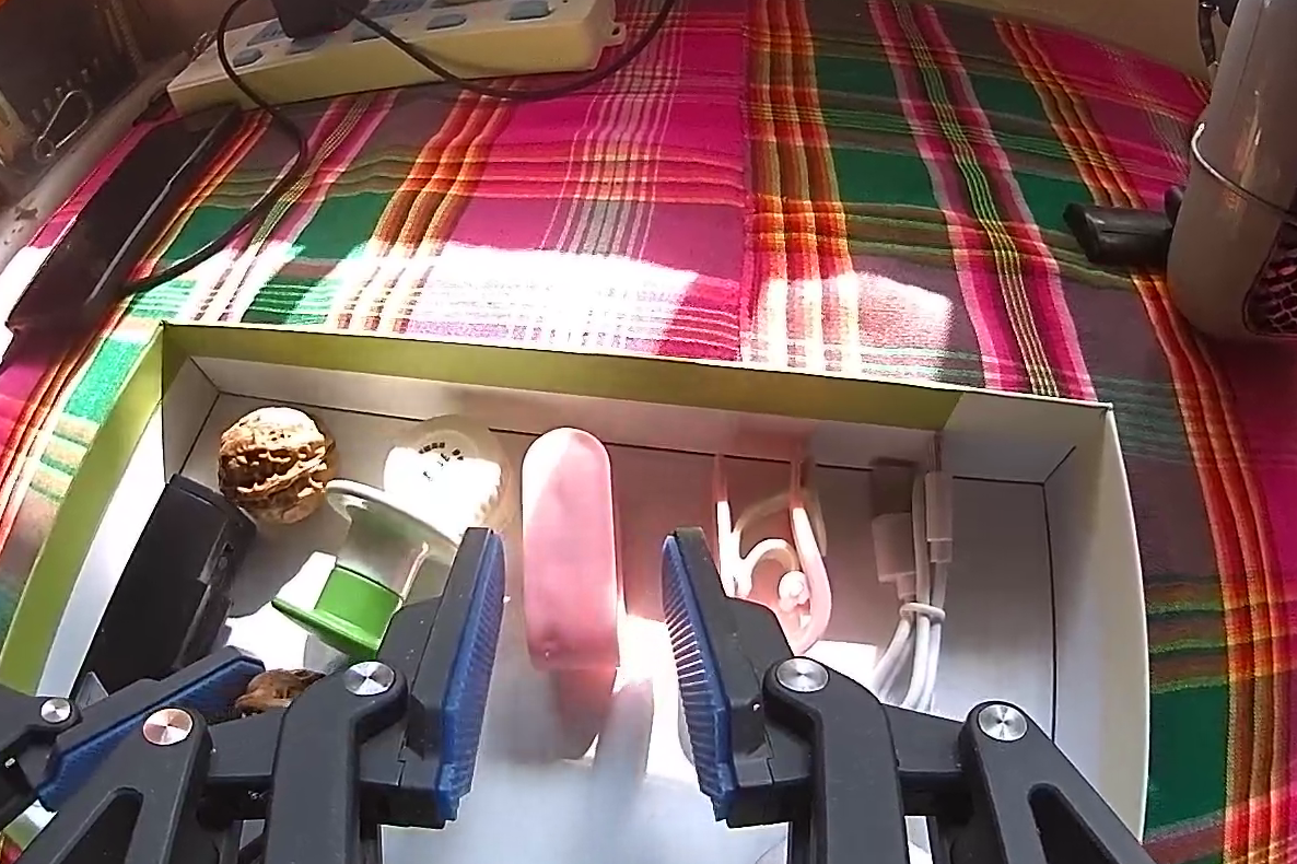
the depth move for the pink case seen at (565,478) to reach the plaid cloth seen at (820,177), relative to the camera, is farther
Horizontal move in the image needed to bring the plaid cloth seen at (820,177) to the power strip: left.
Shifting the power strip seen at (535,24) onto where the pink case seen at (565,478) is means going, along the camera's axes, 2 cm to the right, 18 cm down and 14 cm back.
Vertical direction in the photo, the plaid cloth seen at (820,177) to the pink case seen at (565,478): down.
